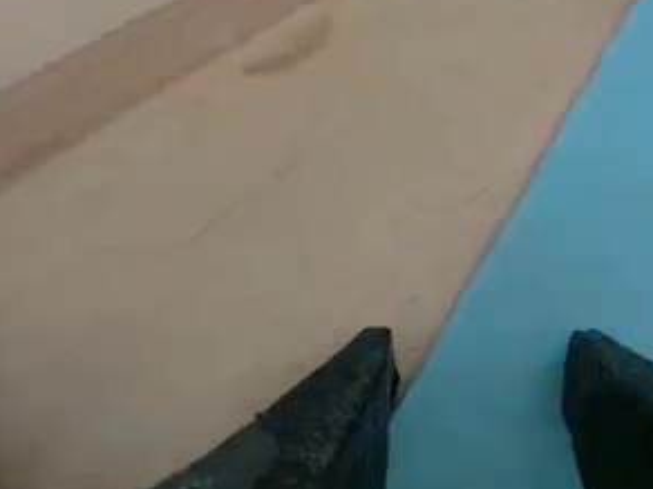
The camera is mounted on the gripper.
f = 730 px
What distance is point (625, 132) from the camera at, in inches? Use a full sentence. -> The distance from the camera to point (625, 132) is 4.1 in.
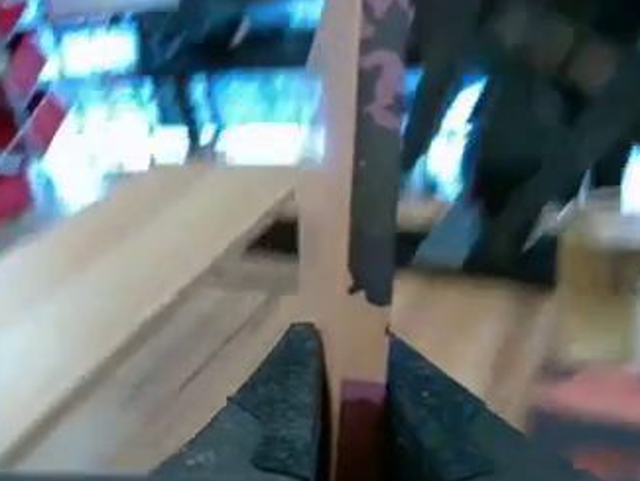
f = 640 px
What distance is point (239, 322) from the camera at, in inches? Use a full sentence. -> The distance from the camera to point (239, 322) is 25.6 in.
